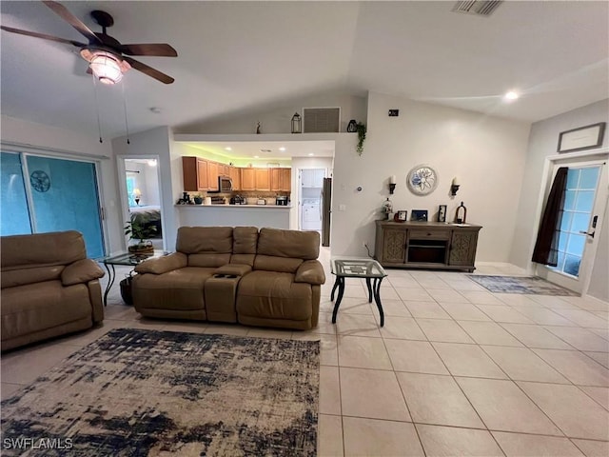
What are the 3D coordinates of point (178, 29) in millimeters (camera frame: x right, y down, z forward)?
(-1310, -2072, 2588)

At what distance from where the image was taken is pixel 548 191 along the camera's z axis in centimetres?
416

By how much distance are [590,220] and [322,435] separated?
4.53 metres

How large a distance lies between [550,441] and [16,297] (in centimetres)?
404

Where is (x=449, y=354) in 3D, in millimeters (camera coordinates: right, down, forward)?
(1299, 1128, 2229)

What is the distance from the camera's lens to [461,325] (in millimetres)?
2717

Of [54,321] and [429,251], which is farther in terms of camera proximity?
[429,251]

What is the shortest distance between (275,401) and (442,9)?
3.67 m

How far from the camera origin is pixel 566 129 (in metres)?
3.76

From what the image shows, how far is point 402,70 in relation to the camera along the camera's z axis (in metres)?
3.69

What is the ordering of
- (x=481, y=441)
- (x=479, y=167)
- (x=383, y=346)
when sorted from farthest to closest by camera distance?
(x=479, y=167) > (x=383, y=346) > (x=481, y=441)

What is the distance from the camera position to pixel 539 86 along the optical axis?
132 inches

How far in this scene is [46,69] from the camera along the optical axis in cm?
277

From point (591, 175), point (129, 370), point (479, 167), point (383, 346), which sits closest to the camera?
point (129, 370)

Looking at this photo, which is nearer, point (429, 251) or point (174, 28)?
point (174, 28)

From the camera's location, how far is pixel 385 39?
3.04m

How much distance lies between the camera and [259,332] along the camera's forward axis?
250 cm

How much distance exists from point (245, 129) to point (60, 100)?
2.83 metres

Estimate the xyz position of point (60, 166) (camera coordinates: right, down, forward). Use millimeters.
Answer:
(-4200, -1072, 4285)

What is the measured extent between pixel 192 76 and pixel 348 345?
155 inches

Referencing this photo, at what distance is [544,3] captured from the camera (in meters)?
2.12

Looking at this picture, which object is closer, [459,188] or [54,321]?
[54,321]

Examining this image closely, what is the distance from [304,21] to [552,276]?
5.20 m
